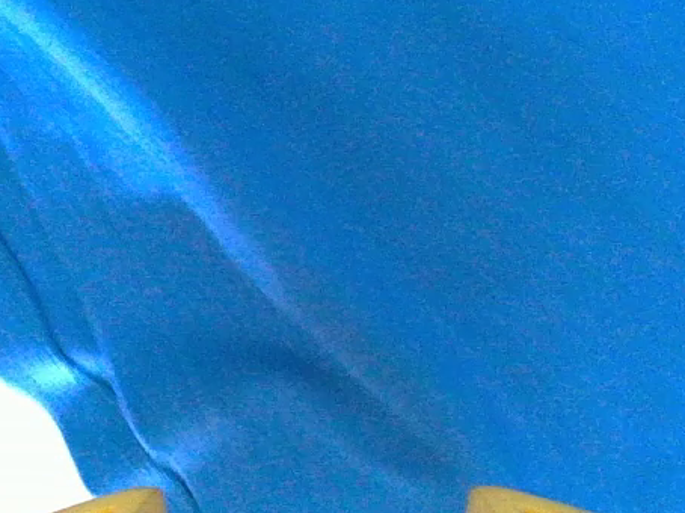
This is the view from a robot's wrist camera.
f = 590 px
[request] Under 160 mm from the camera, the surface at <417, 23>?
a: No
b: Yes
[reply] b: Yes
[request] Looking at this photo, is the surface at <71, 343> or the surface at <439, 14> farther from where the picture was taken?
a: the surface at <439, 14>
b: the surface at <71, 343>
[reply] b: the surface at <71, 343>
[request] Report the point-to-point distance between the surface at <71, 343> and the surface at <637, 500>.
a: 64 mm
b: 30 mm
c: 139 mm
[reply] c: 139 mm
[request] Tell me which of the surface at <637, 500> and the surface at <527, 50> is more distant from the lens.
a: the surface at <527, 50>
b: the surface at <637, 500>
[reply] b: the surface at <637, 500>
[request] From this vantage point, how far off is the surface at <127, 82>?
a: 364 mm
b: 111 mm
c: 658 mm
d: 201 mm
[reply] b: 111 mm
